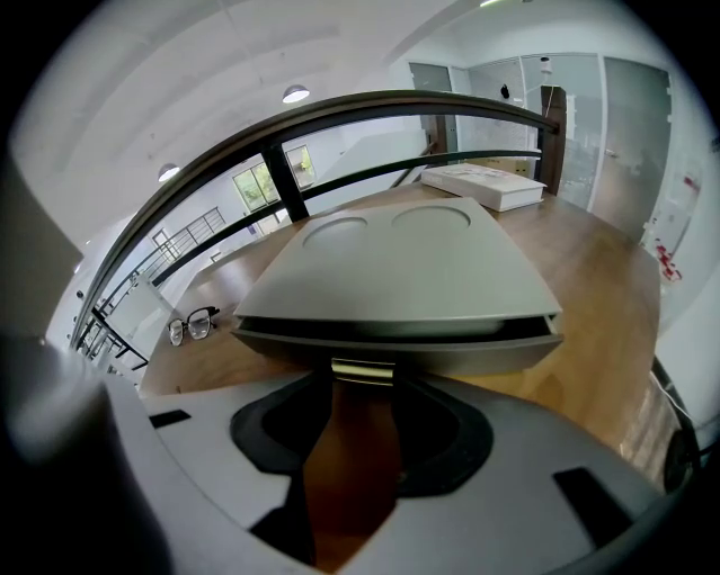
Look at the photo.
### Check: the spot at pixel [445, 311] nearer than 5 cm to camera? (yes/no)
no

### Is the spot at pixel [399, 245] more than 9 cm from where the picture was taken? (yes/no)
yes

### Camera-to-spot at pixel [473, 250] range?
11.7 cm

### Looking at this photo, is the spot at pixel [300, 224] or the spot at pixel [254, 379] farther from where the picture was taken?
the spot at pixel [300, 224]

